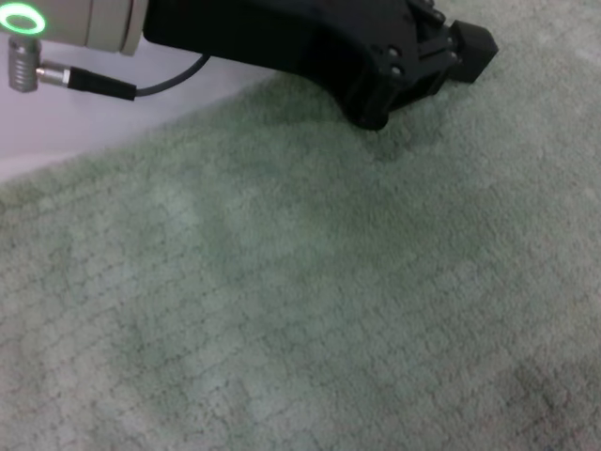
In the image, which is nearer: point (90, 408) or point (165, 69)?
point (90, 408)

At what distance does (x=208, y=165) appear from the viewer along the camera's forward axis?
0.247 m

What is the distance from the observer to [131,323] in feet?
0.715

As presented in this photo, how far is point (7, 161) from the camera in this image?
248mm

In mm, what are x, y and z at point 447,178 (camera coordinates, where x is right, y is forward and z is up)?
(60, 244, 21)

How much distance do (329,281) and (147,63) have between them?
138 mm

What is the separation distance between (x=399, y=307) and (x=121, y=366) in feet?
0.350

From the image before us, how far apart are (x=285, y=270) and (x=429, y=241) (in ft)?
0.196

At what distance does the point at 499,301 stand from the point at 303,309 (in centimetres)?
7.6

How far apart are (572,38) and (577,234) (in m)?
0.103

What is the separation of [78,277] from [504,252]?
17.0cm

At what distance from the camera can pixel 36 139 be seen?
0.827 feet

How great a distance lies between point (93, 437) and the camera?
0.202m

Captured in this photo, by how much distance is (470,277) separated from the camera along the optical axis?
0.741ft

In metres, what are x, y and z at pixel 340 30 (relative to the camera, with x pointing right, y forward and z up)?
(0.012, 0.211, 0.072)

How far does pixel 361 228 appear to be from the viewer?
0.234 metres

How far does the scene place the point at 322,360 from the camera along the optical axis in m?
0.212

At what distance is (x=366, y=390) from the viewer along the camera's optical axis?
0.681 feet

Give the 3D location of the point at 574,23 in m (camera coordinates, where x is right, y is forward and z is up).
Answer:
(0.129, 0.278, 0.098)
